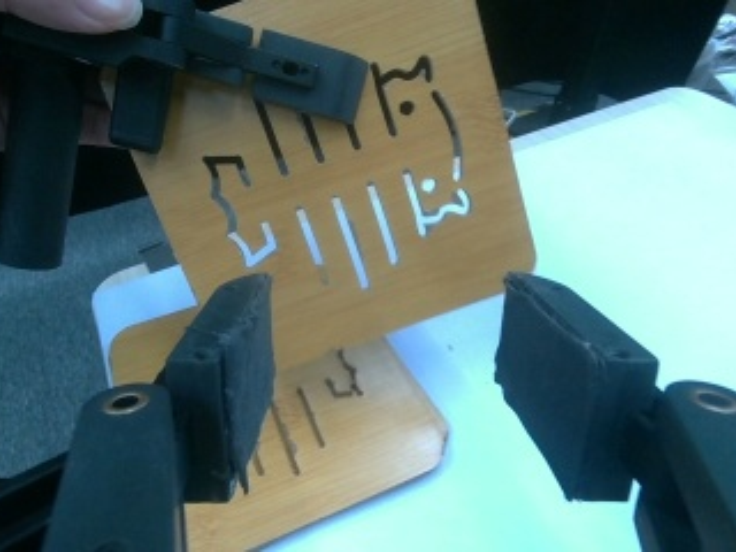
Operator: what depth is the spot at (704, 88) at
a) 785.3 cm b) 83.8 cm c) 372.5 cm d) 176.7 cm
Robot: d
Operator: Who's closer to the camera, the lifted mat @ (336, 173) or the spot at (541, 348)?
a) the spot at (541, 348) b) the lifted mat @ (336, 173)
Robot: a
Operator: Judging from the image, how far is the lifted mat @ (336, 173) from the spot at (518, 290)?
a) 20.3 cm b) 11.7 cm
Robot: b
